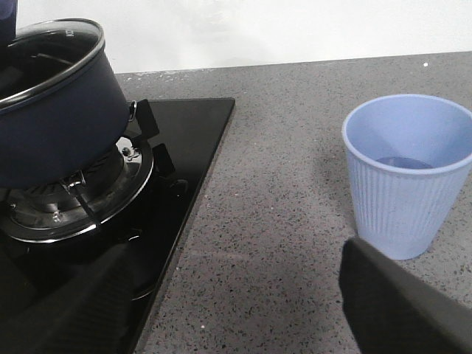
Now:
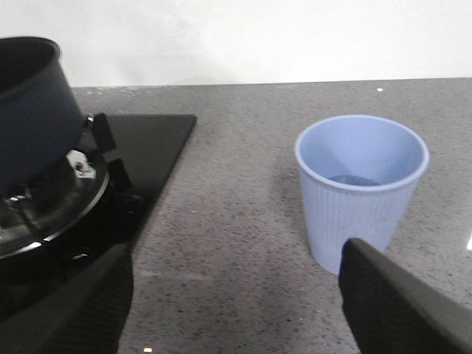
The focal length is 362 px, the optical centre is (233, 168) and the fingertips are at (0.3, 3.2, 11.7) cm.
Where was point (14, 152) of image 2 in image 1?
[69, 140]
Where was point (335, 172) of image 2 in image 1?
[385, 155]
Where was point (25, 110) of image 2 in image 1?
[74, 99]
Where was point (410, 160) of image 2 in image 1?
[465, 141]
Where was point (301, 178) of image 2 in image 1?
[347, 160]
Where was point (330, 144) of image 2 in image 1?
[377, 125]
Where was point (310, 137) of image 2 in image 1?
[356, 119]
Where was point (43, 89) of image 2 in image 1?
[88, 77]
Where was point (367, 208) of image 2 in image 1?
[418, 191]
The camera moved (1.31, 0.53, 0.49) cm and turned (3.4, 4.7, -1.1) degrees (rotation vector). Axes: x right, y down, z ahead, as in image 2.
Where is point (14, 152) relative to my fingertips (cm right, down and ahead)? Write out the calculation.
Same point in image 1: (69, 140)
Lens distortion: small
Without the rotation = (69, 140) rotated by (-3.4, -4.7, 1.1) degrees = (33, 157)
Shift in x = 33 - 14 = 19 px
Pixels from centre = 33 - 233 = -200 px
Depth = (focal length * move right - pixels from centre * move ahead) / shift = (362 * 1.31 - (-200) * 0.49) / 19 = (474.22 - (-98)) / 19 = 572.22 / 19 = 30.1 cm
Right of the camera ≈ -18.0 cm
Down from the camera ≈ -1.3 cm
From the fingertips = (right, down, depth) - fingertips = (-18.0, -1.3, 30.1) - (0.3, 3.2, 11.7) = (-18.3, -4.5, 18.4) cm
Would closing now pinch that exact spot? no
